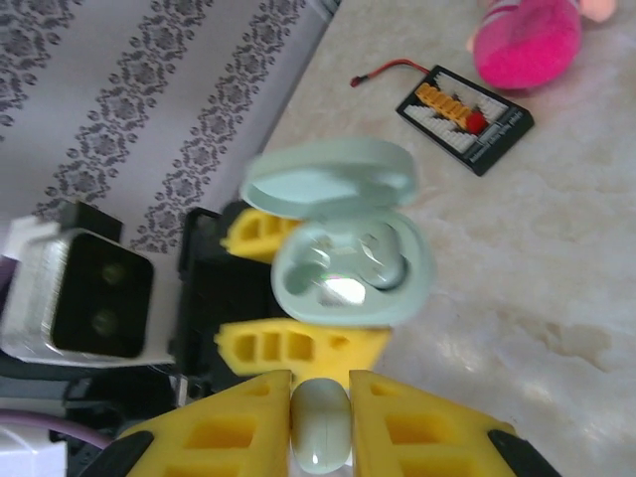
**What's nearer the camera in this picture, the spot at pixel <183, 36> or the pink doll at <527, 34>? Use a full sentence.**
Between the pink doll at <527, 34> and the spot at pixel <183, 36>, the nearer to the camera turns out to be the pink doll at <527, 34>.

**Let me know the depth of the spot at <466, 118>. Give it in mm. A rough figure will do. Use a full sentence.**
The camera is separated from the spot at <466, 118> by 376 millimeters.

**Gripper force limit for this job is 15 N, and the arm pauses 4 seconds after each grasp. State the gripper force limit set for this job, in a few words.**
15 N

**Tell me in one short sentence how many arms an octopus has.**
An octopus has eight arms.

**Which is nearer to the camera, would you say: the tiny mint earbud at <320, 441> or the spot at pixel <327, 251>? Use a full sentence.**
Of the two, the tiny mint earbud at <320, 441> and the spot at pixel <327, 251>, the one nearest the camera is the tiny mint earbud at <320, 441>.

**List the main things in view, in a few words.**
earbud case, earbuds, black board, pink plush, yellow gripper fingers

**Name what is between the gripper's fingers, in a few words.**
a small pale green earbud

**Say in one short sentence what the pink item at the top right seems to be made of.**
It seems to be made of soft plush fabric.

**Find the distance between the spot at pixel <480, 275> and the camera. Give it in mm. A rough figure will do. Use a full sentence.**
The z-distance from the camera to the spot at pixel <480, 275> is 332 millimeters.

